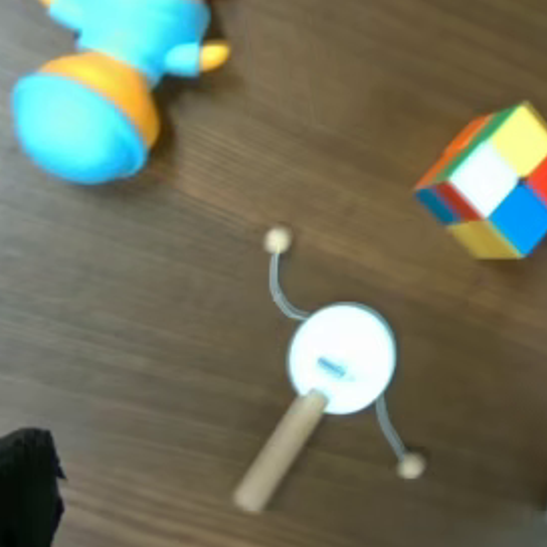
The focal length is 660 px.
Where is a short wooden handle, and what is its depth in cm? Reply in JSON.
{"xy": [302, 417], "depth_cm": 29.5}
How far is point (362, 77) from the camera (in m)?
0.32
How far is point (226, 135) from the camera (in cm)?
30.3
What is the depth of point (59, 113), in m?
0.24
